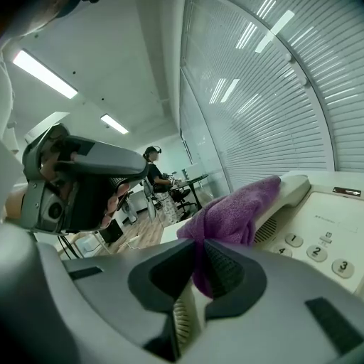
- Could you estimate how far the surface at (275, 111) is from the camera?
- 0.324 m
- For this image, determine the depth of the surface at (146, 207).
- 4.629 m
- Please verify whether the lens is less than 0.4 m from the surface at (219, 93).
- No
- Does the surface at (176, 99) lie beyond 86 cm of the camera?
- Yes
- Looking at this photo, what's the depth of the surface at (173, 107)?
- 3.048 m
